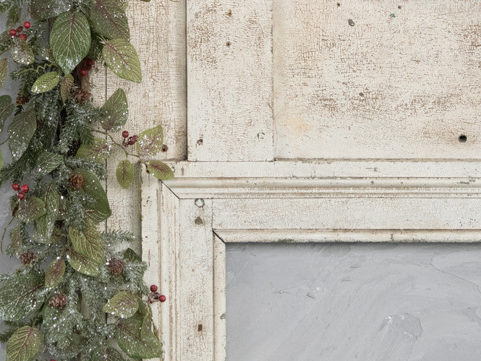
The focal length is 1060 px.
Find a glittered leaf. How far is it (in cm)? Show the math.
Position in the image: (69, 39)
Opposite edges: (65, 71), (74, 13)
Size in pixels = √((74 − 65)² + (71 − 13)²) = 59 px
True size ≈ 6.4 cm
Depth = focal length × true size ÷ size in pixels = 1060 × 6.4 ÷ 59 = 115.0 cm
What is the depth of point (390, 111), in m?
1.278
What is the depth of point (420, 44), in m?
1.282
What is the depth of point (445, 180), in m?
1.254
